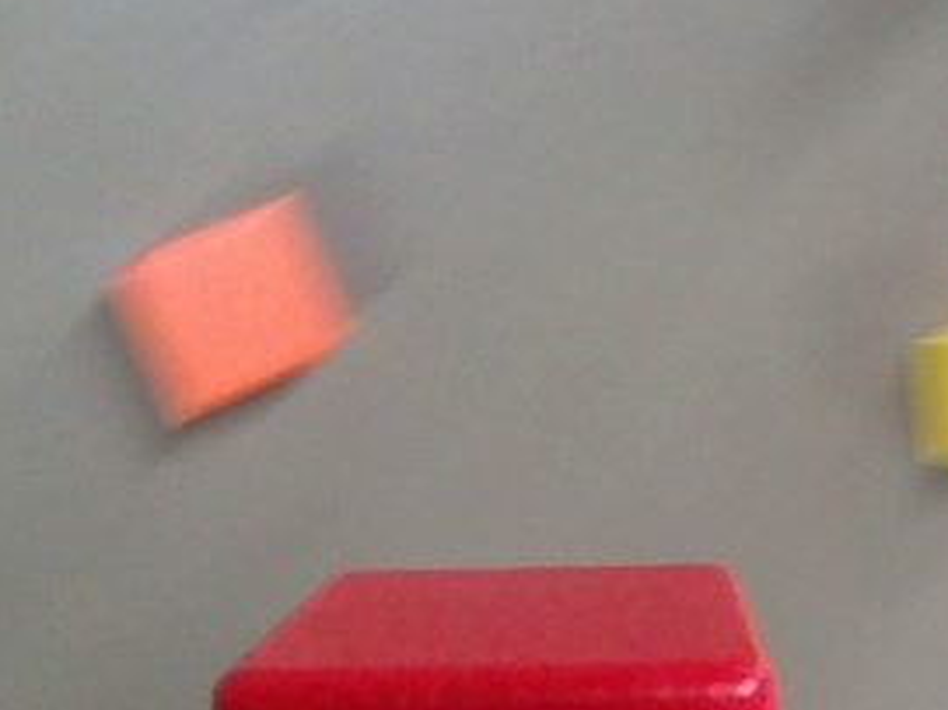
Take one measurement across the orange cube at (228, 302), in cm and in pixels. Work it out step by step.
True size ≈ 5.2 cm
Endpoints: (197, 228), (264, 386)
Size in pixels = √((264 - 197)² + (386 - 228)²) = 172 px
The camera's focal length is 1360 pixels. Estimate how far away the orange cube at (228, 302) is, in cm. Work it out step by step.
Depth = focal length · true size / size in pixels = 1360 · 5.2 / 172 = 41.1 cm
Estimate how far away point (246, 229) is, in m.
0.416
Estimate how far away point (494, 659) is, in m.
0.120
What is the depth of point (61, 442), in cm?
44.0
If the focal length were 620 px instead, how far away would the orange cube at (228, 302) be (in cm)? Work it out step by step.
Depth = focal length · true size / size in pixels = 620 · 5.2 / 172 = 18.7 cm
